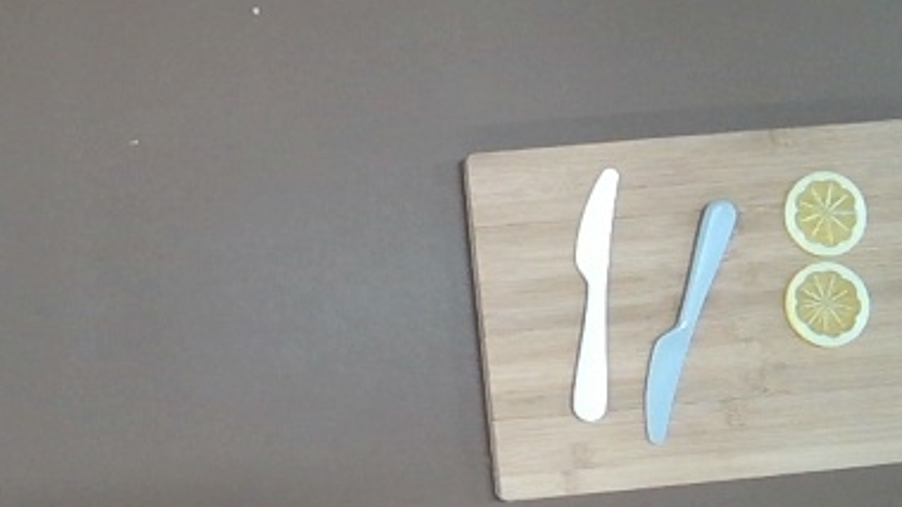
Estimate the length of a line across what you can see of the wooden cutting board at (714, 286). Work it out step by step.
Physical size ≈ 23.6 cm
Opposite edges: (700, 137), (732, 476)
Apparent size = √((732 - 700)² + (476 - 137)²) = 341 px
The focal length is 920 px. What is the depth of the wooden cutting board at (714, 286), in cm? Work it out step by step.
Depth = focal length × physical size / apparent size = 920 × 23.6 / 341 = 63.7 cm
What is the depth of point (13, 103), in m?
0.643
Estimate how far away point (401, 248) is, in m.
0.642
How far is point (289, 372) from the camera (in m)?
0.635
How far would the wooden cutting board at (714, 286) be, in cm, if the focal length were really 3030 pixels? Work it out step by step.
Depth = focal length × physical size / apparent size = 3030 × 23.6 / 341 = 209.7 cm
